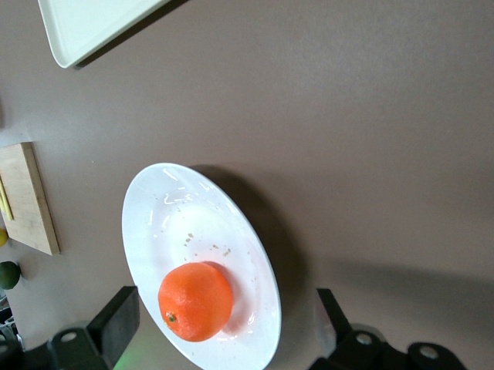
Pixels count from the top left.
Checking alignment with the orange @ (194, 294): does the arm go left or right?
left
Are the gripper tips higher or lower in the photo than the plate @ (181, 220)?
lower
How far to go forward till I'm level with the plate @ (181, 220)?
172 millimetres
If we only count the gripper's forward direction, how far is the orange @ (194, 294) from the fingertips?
106 millimetres
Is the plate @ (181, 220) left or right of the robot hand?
left
